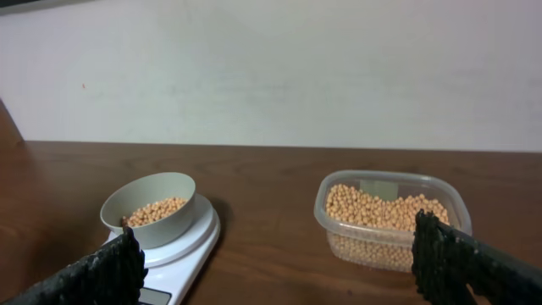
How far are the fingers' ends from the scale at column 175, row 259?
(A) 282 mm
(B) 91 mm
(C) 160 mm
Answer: (A)
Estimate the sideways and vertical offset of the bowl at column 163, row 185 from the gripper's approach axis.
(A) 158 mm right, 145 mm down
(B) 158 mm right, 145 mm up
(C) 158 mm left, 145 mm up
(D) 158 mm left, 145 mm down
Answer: (D)
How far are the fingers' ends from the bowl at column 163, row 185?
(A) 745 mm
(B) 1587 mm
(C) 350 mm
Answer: (C)
